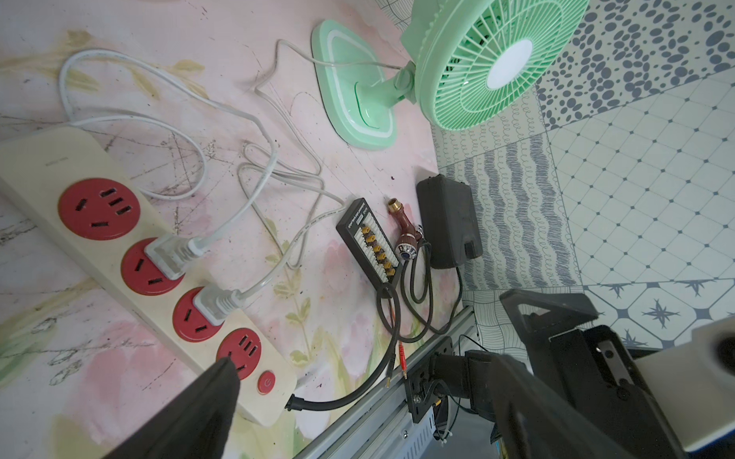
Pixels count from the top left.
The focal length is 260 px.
1. From the camera's point of view, which is nearer: the surface at (414, 318) or the surface at (567, 242)? Reply in plain English.
the surface at (414, 318)
2. Quick one: depth of the surface at (529, 21)? A rough figure will do. Reply in plain English.
Its depth is about 0.28 m.
3. Which lies at a shorter distance from the camera: the surface at (216, 345) or the small black connector board at (370, 240)? Reply in plain English.
the surface at (216, 345)
4. Guess how far the surface at (639, 284) is from the lens. A rough figure will do. Reply in plain English.
Approximately 0.57 m.
5. How far from the camera would you say the surface at (290, 115) is? A rough figure will do. Reply in plain English.
The surface at (290, 115) sits about 0.34 m away.
6. Give an estimate of the distance between the small black connector board at (370, 240) and the surface at (290, 115). A rough figure will do. Reply in plain English.
Around 0.20 m.
7. how far away is the surface at (164, 19) from the camera in this shot
A rough figure will do. Reply in plain English.
Estimated at 0.24 m.
